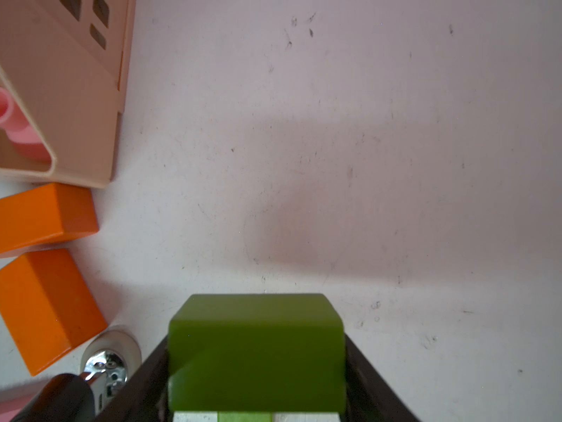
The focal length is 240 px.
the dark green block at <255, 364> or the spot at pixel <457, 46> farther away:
the spot at pixel <457, 46>
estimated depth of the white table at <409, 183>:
17.0 centimetres
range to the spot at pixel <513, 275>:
17.1 centimetres
